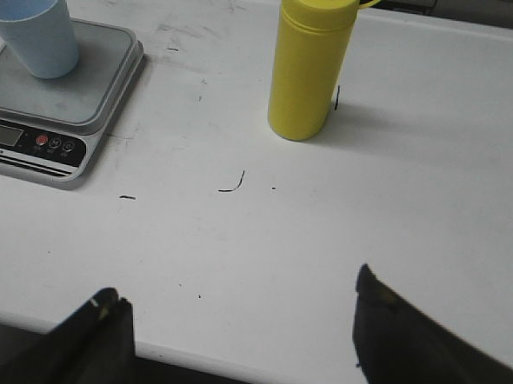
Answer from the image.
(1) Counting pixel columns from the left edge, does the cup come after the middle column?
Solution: no
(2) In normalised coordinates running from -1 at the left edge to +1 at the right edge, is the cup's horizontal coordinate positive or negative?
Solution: negative
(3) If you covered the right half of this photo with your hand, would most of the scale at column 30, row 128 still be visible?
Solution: yes
